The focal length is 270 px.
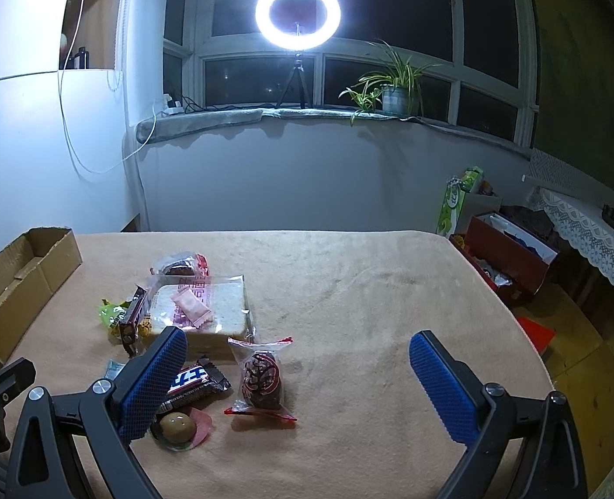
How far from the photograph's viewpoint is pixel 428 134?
0.77 meters

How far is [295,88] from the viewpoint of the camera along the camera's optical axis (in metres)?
0.76

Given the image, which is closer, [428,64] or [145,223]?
[145,223]

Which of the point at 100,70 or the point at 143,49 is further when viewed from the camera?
the point at 143,49

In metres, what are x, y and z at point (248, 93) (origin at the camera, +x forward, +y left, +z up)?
(1.337, 0.326, 0.899)

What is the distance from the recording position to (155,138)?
2.320ft

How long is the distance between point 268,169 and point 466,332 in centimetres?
70.5

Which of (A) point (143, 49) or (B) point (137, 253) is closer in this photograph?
(B) point (137, 253)

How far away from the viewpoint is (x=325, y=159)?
0.80m

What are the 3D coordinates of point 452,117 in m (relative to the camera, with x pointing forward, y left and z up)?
(1.411, -0.951, 0.855)

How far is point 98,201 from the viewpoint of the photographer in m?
0.59

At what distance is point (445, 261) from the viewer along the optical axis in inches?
15.46

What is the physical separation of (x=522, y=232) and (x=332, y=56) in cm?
128.7

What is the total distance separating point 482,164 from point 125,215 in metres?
1.28

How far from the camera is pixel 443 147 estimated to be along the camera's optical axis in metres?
0.80

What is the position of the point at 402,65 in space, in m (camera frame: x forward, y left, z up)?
(0.693, -0.320, 0.601)

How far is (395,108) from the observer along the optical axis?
73.7cm

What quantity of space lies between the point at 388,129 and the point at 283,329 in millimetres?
732

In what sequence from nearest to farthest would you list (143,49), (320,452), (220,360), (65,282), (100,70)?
(320,452) < (220,360) < (65,282) < (100,70) < (143,49)

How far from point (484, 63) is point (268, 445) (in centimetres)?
214.6

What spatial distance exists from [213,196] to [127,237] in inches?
17.11

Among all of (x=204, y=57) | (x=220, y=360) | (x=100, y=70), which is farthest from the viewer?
(x=204, y=57)

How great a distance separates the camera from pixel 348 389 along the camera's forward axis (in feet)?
0.69
